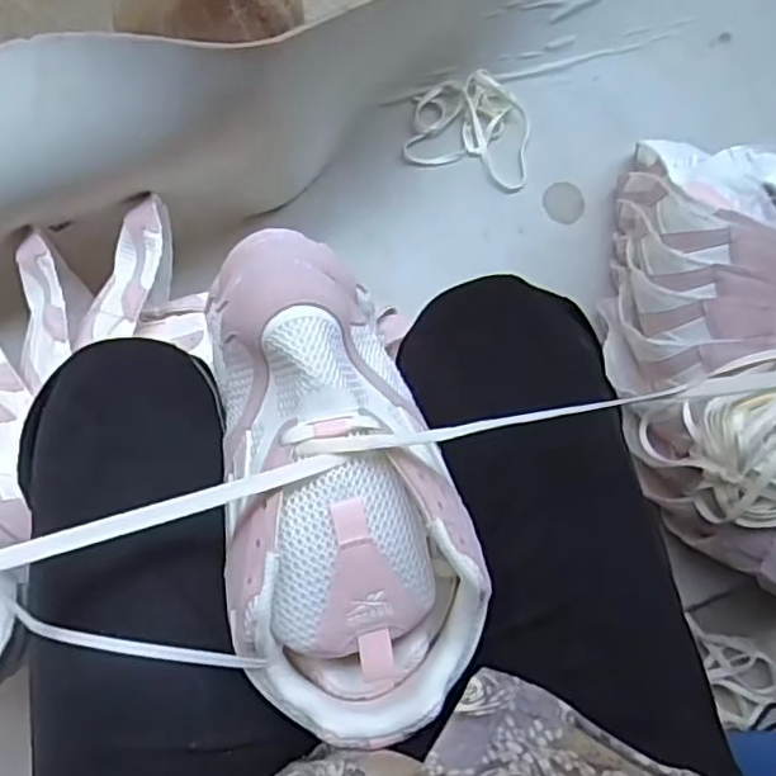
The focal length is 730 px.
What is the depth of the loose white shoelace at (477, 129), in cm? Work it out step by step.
Edges: (405, 143), (528, 142)
Actual size ≈ 14.2 cm
Size in the image = √((528 − 405)² + (143 − 142)²) = 123 px
Depth = focal length × actual size ÷ size in the image = 730 × 14.2 ÷ 123 = 84.3 cm
